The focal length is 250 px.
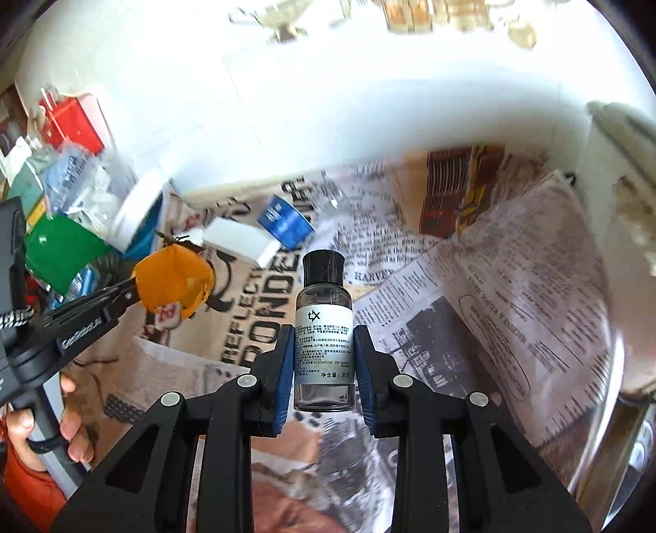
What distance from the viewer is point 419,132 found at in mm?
271

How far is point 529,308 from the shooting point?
5.76 inches

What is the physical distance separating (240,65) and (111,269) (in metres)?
0.42

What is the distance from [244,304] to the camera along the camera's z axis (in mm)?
302

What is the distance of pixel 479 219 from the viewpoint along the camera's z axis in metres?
0.25

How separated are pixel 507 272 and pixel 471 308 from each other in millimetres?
57

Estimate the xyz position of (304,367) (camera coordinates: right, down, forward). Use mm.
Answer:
(-7, 42, 106)

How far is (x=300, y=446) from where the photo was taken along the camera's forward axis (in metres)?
0.19

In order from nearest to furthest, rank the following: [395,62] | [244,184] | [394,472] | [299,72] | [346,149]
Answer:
[394,472] → [395,62] → [299,72] → [346,149] → [244,184]

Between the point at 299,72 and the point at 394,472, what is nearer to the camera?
the point at 394,472

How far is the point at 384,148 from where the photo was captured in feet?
1.01

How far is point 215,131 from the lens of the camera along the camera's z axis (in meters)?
0.34

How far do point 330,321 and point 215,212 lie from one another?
39.5cm

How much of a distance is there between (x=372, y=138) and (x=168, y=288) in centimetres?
29.9

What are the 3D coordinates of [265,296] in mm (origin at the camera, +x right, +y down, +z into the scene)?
(-66, 30, 300)

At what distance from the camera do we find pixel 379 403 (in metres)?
0.07

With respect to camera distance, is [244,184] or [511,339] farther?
[244,184]
